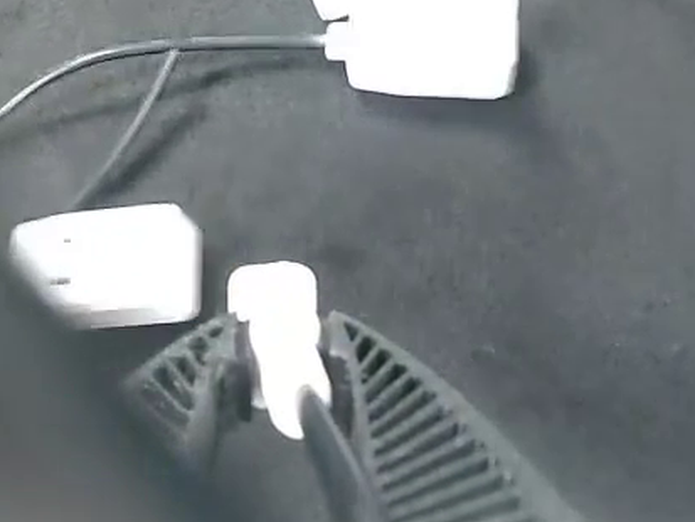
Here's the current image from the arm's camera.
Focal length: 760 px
[INFO] measured depth of pixel x=313, y=160: 218 millimeters
[INFO] the plug near x=275, y=297 z-depth: 130 millimeters
[INFO] pixel x=389, y=379 distance from lens: 112 millimeters
